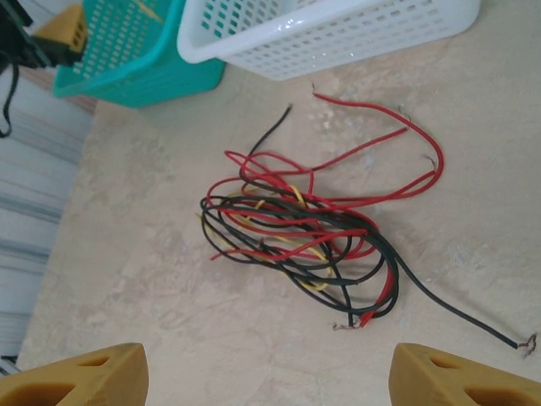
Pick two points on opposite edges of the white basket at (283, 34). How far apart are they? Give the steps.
Real size ≈ 22.8 cm
Edges: (178, 35), (449, 35)
Size in the image = 449 - 178 = 271 px
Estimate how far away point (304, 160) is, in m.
0.358
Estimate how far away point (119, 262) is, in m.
0.498
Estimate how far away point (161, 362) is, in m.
0.399
